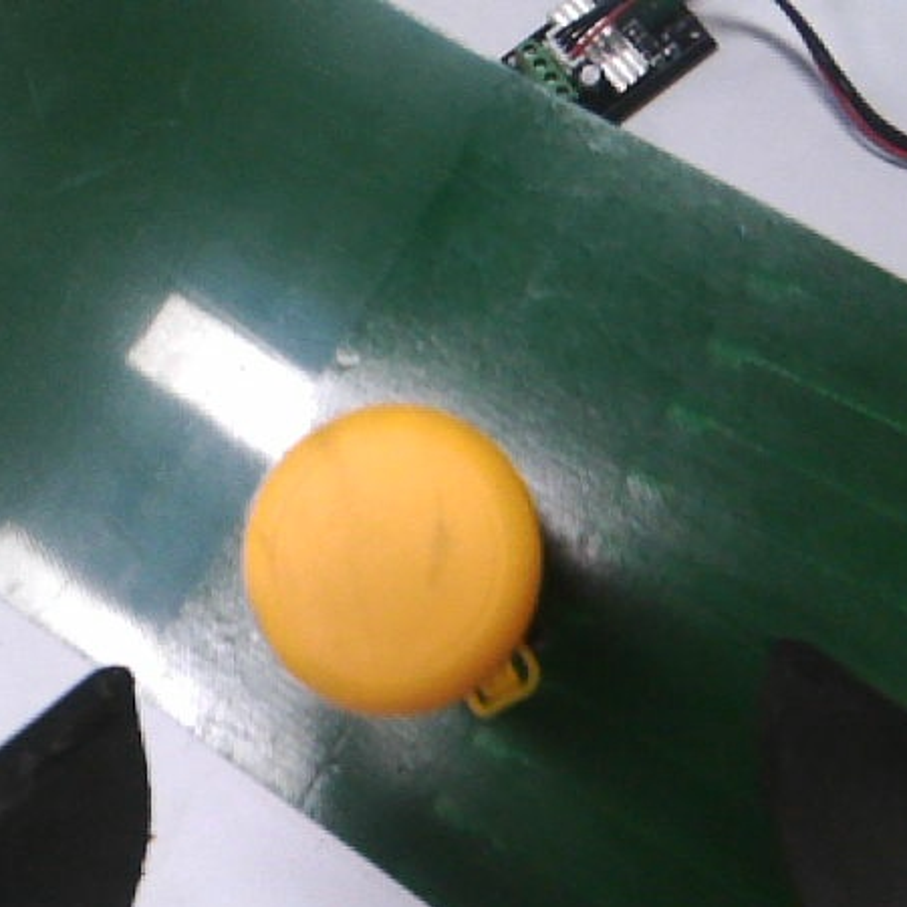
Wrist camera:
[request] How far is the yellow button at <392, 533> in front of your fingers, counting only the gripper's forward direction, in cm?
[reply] approximately 1.8 cm
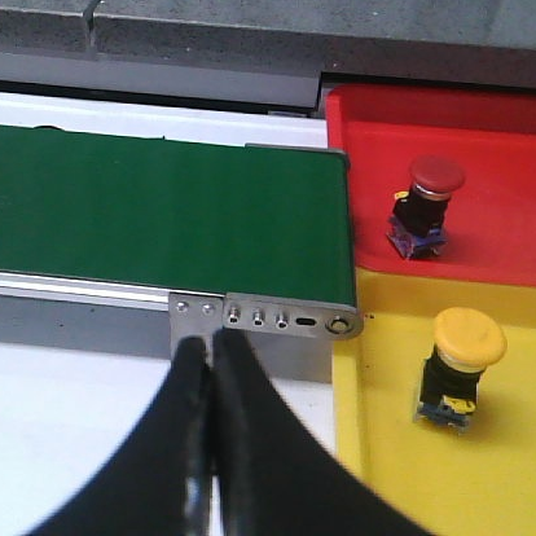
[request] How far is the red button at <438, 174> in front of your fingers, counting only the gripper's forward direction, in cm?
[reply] approximately 32.8 cm
